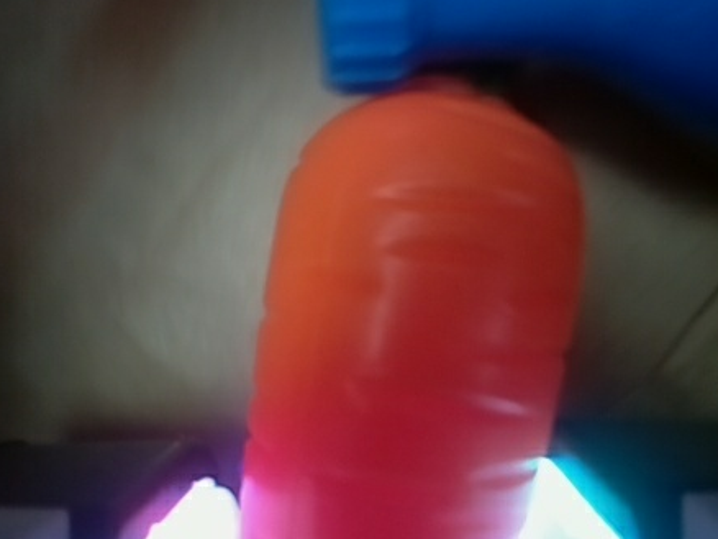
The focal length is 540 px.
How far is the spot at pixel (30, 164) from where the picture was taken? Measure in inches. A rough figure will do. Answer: 3 in
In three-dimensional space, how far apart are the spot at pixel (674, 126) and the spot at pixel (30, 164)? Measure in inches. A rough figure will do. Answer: 4 in
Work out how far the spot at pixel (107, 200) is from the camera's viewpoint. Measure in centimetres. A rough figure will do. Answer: 8 cm
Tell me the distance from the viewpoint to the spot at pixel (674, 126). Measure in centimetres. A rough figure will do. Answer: 8 cm
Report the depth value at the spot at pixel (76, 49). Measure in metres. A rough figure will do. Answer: 0.08 m
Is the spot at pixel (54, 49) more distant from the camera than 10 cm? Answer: No
